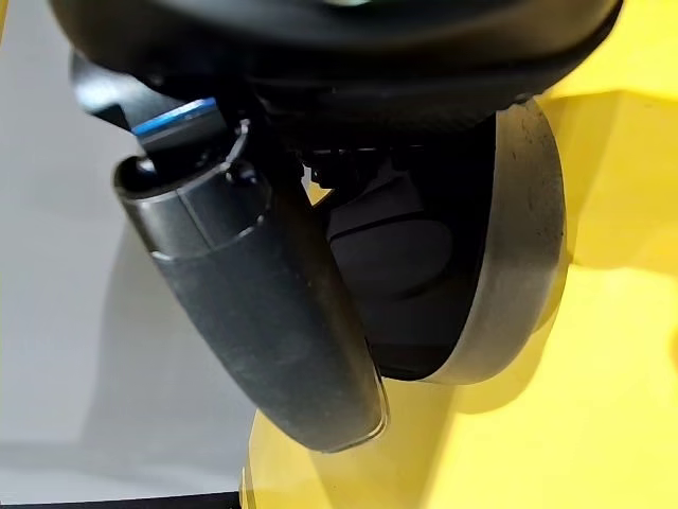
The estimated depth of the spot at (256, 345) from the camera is 6.3 centimetres.
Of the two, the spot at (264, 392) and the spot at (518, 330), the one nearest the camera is the spot at (264, 392).
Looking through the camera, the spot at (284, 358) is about 6.5 centimetres away.
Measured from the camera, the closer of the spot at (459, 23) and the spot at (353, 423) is the spot at (459, 23).
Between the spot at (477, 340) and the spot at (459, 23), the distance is 9.6 centimetres.
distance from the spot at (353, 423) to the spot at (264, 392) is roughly 2.4 centimetres
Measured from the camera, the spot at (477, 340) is 11.1 centimetres away.
